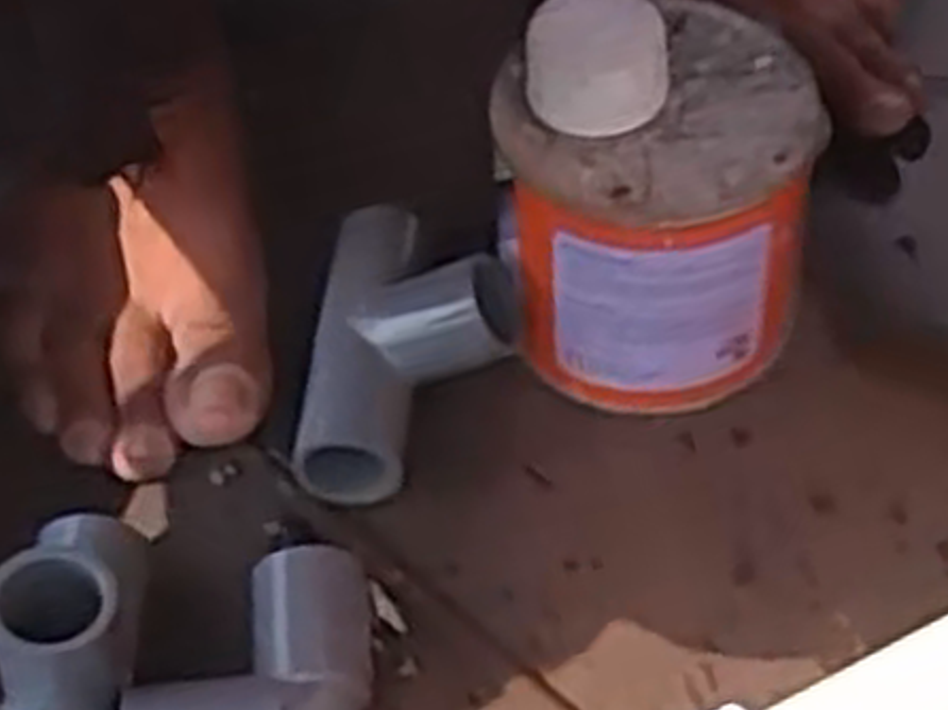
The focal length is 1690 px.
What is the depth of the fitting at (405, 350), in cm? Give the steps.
Edges: (401, 208), (342, 510)
True span ≈ 9.8 cm
Span in the image = √((401 − 342)² + (510 − 208)²) = 308 px
Depth = focal length × true span ÷ span in the image = 1690 × 9.8 ÷ 308 = 53.8 cm
